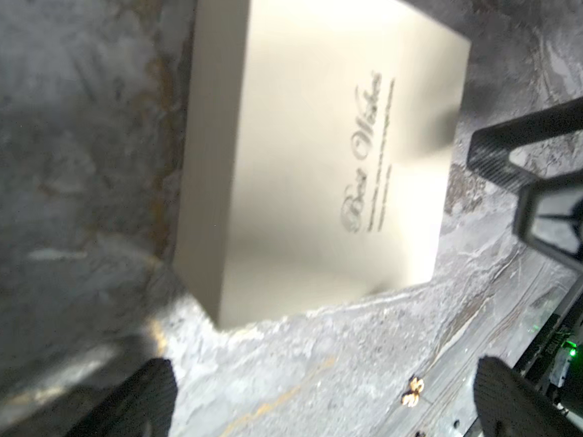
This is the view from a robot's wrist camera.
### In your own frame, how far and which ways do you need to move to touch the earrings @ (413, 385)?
Shift 5.0 centimetres to the right, 9.6 centimetres down and 6.3 centimetres forward.

